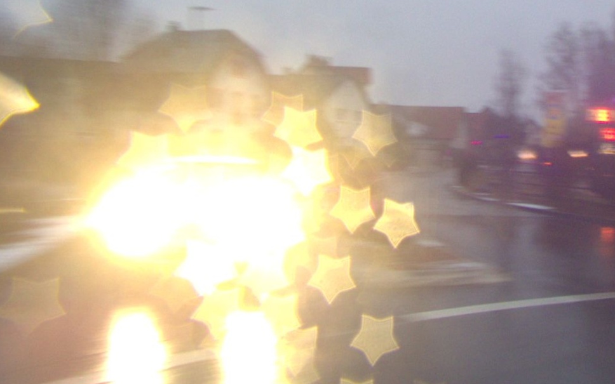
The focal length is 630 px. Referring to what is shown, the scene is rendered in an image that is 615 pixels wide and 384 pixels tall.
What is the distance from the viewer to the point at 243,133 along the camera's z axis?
50.8 metres

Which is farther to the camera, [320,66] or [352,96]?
[320,66]

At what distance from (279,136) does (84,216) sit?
128 feet

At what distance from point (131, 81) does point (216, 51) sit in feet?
97.8

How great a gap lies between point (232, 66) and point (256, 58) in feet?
7.85

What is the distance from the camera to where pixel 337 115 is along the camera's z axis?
63825 millimetres

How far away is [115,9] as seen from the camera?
17.8 metres

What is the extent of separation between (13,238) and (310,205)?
10168 mm

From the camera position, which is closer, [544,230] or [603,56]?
[603,56]

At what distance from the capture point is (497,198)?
24444mm

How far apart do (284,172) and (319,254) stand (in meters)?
39.2

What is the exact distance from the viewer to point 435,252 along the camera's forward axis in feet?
28.1

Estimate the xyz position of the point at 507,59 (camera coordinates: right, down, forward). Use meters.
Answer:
(9.10, -5.80, 27.52)

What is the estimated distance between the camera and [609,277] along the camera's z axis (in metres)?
16.9

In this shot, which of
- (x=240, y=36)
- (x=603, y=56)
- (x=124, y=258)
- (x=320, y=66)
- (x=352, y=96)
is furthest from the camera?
(x=320, y=66)

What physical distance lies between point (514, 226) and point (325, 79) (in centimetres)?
4051

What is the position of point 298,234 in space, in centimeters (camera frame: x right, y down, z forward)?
(-12, 75, 1191)

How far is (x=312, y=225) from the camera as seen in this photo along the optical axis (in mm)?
13277

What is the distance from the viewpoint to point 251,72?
51347mm

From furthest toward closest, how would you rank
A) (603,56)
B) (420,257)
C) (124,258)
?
(603,56) > (420,257) > (124,258)

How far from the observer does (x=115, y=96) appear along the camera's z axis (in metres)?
17.3

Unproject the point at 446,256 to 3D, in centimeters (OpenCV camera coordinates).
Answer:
(191, 85, 848)

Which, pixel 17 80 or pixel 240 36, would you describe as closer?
pixel 17 80
